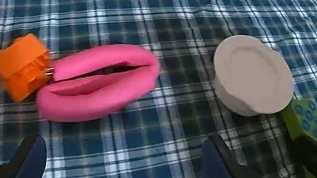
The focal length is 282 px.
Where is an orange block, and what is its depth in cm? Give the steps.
Position in the image: (23, 74)
Endpoints: (0, 83), (48, 50)
Size in pixels = sqrt((48 - 0)^2 + (83 - 50)^2) = 58 px
Actual size: about 3.4 cm
Depth = focal length * actual size / size in pixels = 282 * 3.4 / 58 = 16.5 cm
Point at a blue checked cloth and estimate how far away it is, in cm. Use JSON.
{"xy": [121, 10], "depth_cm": 23.2}
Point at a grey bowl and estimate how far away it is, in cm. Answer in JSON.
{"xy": [253, 81], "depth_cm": 17.2}
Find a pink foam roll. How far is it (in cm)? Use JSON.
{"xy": [99, 90], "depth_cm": 16.0}
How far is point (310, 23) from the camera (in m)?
0.259
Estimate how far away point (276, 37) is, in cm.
23.6
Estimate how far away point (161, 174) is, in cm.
15.8
